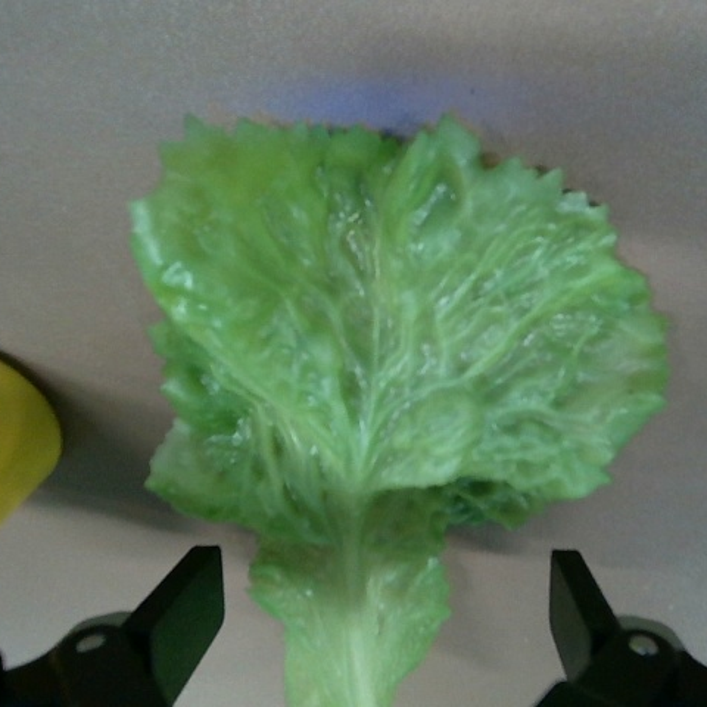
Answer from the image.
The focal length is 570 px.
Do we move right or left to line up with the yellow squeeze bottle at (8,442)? left
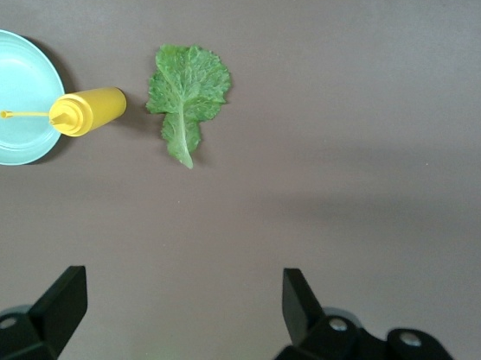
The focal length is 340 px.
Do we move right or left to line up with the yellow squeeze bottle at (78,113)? left
